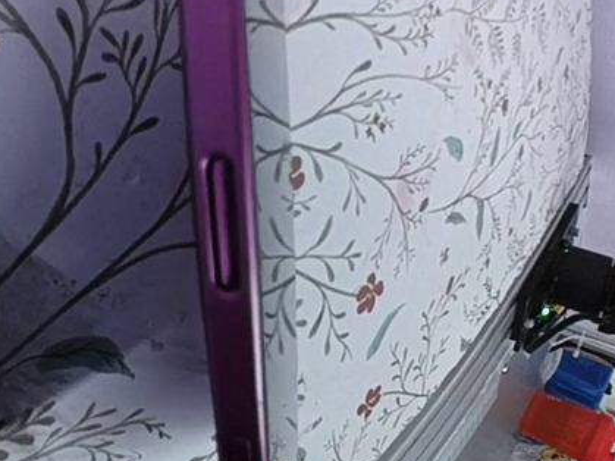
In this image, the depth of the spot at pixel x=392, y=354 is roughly 230 millimetres.
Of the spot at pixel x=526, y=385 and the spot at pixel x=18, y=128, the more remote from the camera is the spot at pixel x=526, y=385.
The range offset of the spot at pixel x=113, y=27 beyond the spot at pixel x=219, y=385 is 24 millimetres.
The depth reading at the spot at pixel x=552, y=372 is 770 millimetres.
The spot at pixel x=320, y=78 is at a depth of 142 millimetres.
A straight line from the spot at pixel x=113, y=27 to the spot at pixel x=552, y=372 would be 869 millimetres long.
